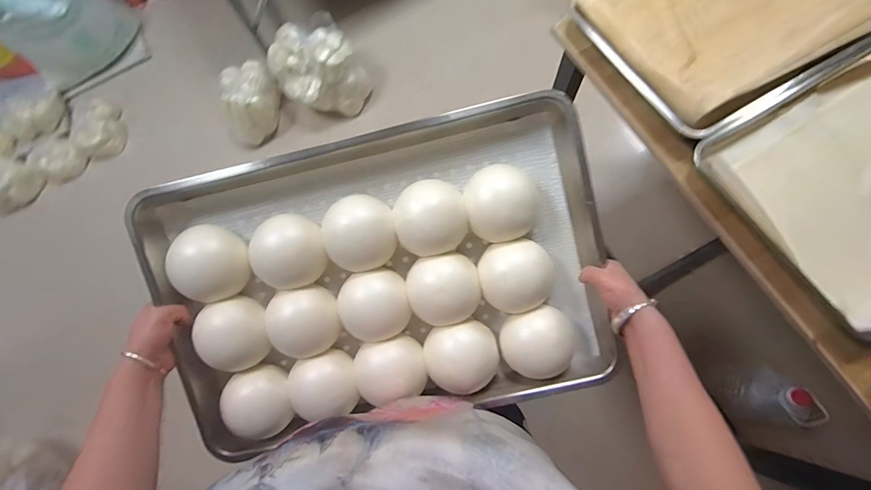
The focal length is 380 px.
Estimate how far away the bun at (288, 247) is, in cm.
51.6
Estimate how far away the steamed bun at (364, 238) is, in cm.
50.7
